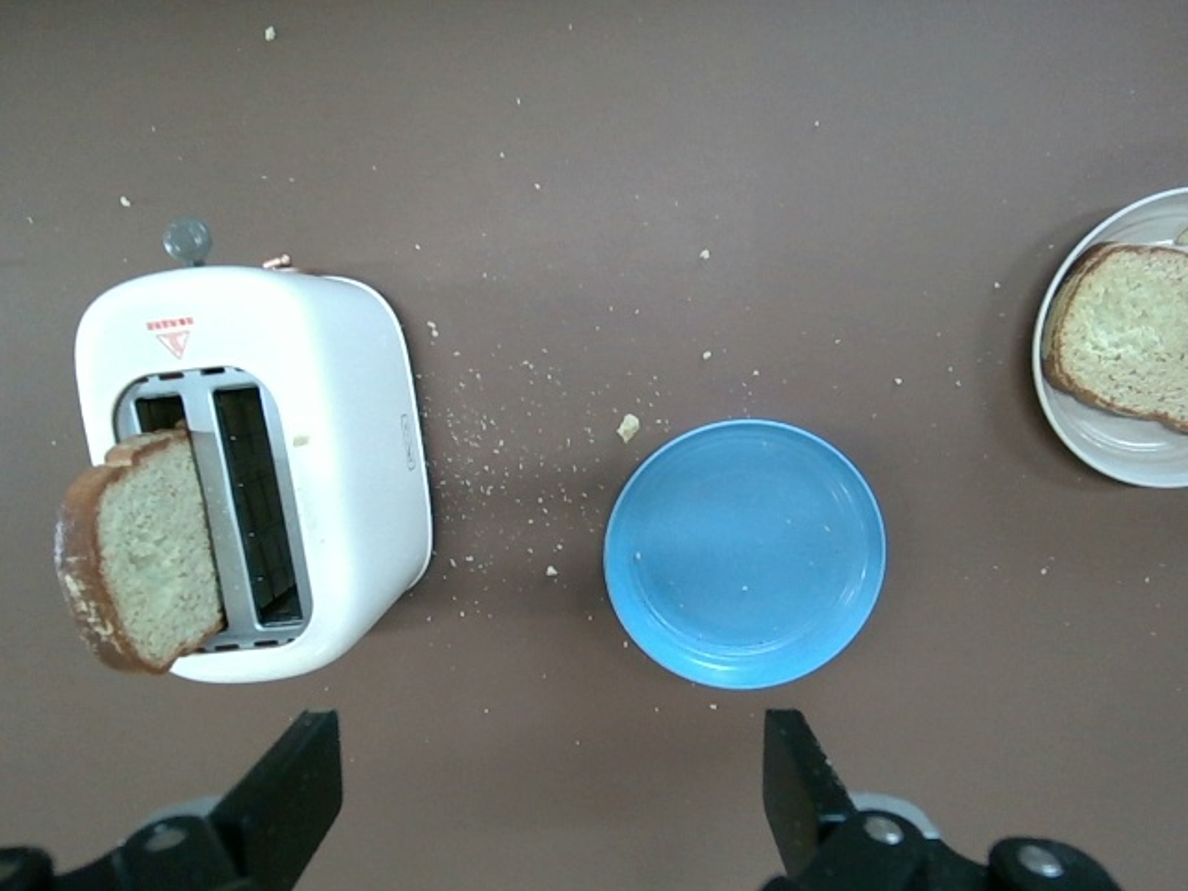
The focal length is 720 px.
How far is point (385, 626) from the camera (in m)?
0.553
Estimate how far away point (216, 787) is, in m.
0.581
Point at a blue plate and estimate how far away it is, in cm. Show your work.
Pixel: (745, 561)
Edges: (646, 652), (842, 456)
Size in pixels = sqrt((842 - 646)**2 + (652 - 456)**2) = 277 px
Real size ~ 19.8 cm
Depth = focal length * real size / size in pixels = 720 * 19.8 / 277 = 51.5 cm
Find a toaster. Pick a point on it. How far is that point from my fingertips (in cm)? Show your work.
Where the fingertips would meet: at (555, 725), depth ~ 16.4 cm
Toaster: at (283, 370), depth ~ 35.8 cm
Forward = object depth - fingertip depth = 35.8 - 16.4 = 19.4 cm
Right of the fingertips ~ -14.8 cm
Down from the fingertips ~ -10.4 cm
Total distance = sqrt(forward**2 + right**2 + down**2) = sqrt(19.4**2 + (-14.8)**2 + (-10.4)**2) = 26.5 cm
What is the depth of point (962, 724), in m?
0.552
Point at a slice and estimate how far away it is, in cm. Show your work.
Pixel: (134, 557)
Edges: (114, 448), (155, 673)
Size in pixels = sqrt((155 - 114)**2 + (673 - 448)**2) = 229 px
Real size ~ 10.6 cm
Depth = focal length * real size / size in pixels = 720 * 10.6 / 229 = 33.3 cm
